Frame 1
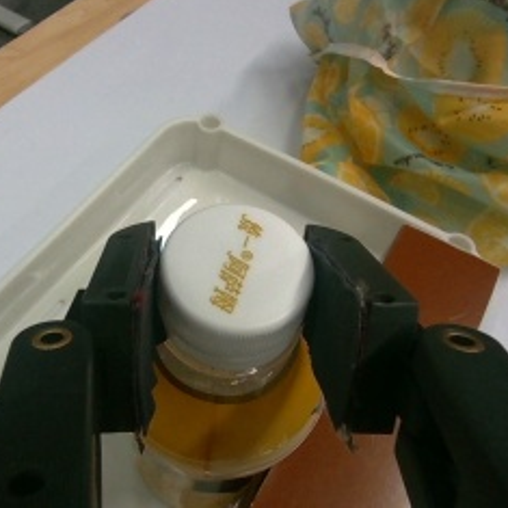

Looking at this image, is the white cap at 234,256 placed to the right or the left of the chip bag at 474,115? Left.
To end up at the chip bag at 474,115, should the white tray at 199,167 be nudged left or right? Right.
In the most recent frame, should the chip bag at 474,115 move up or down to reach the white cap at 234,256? Down.
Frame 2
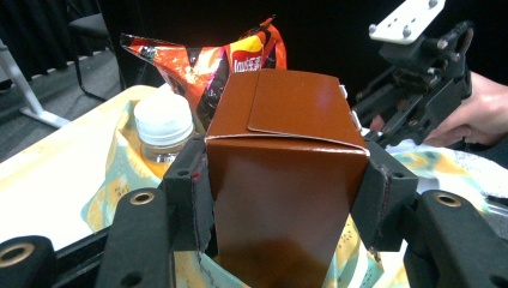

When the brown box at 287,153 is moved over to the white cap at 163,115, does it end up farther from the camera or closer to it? Farther.
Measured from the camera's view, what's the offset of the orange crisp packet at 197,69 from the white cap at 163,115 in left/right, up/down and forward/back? Right: 0.6 centimetres, up: 4.0 centimetres, forward: 5.3 centimetres.
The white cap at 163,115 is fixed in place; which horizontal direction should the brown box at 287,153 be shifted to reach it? Left.
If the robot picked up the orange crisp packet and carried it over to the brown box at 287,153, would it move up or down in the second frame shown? Down.
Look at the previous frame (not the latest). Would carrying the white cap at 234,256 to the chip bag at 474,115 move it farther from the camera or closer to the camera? Farther.
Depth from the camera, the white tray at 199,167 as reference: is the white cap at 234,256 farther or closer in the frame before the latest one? Closer.
